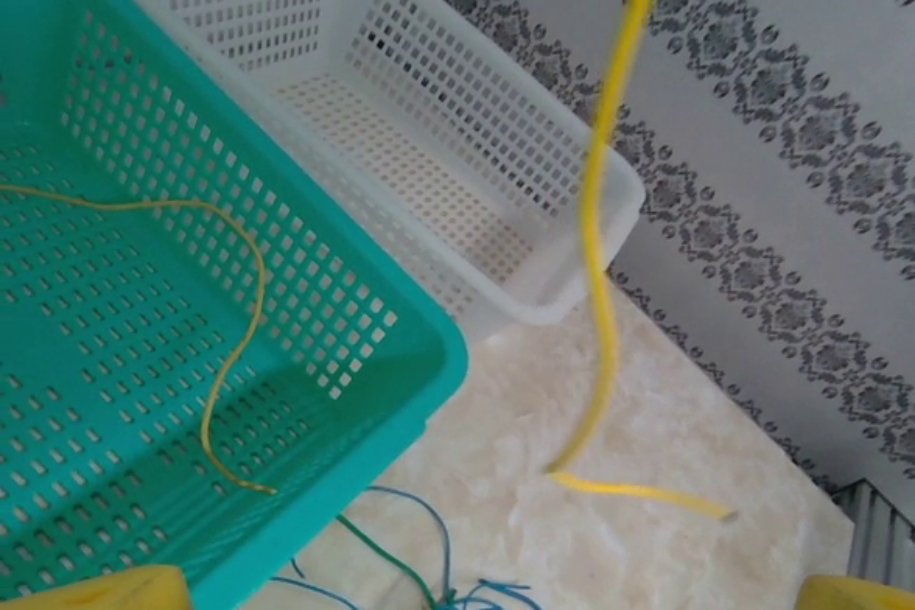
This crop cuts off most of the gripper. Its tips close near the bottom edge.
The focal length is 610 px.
(1) How far away does the teal basket at (129, 304) sit from the point where this was shot? A rough figure will do.
Solution: It's 35 centimeters away.
(2) Is the teal basket at (129, 304) right of the gripper or left of it?
Solution: Confirmed: left.
